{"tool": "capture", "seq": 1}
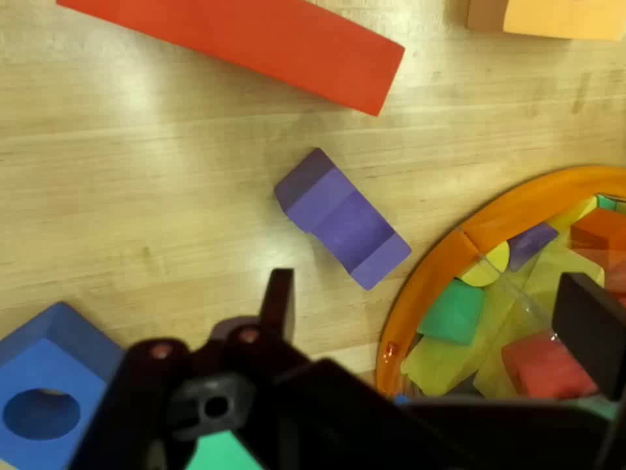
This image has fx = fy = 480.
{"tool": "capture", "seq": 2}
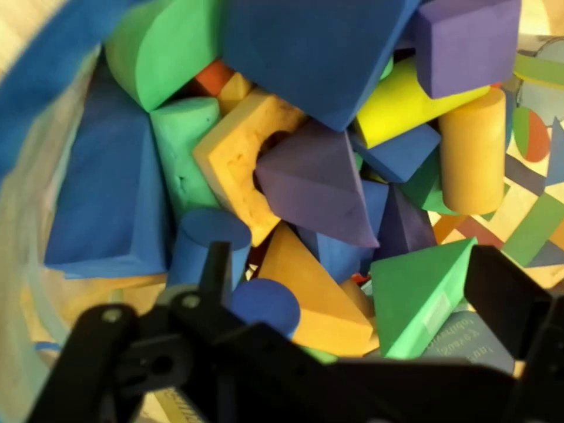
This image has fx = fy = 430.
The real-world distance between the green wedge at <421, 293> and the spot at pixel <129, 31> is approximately 22.9cm.
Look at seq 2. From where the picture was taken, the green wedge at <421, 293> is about 28.2cm away.
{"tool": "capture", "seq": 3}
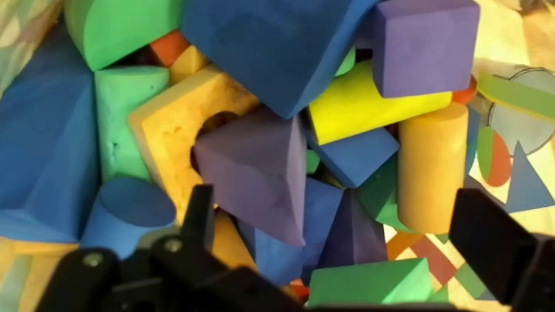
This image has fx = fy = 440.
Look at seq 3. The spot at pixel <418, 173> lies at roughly 26.6cm from the camera.
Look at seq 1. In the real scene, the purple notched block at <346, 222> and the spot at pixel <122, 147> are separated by 12.8cm, point to point.
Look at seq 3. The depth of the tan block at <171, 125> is 20.7cm.
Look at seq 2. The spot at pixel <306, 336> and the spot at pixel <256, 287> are 6.3cm apart.
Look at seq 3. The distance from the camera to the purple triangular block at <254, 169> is 18.6cm.
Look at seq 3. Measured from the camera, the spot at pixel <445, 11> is 17.2cm away.
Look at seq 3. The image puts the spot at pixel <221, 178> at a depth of 21.1cm.
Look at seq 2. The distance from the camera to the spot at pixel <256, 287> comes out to 24.2cm.
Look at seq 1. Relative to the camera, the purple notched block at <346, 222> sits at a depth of 27.5cm.
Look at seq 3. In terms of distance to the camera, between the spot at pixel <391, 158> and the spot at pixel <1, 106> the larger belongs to the spot at pixel <391, 158>.
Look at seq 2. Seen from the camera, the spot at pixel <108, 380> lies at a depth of 8.6cm.
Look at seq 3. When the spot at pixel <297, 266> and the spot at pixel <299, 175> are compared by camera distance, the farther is the spot at pixel <297, 266>.
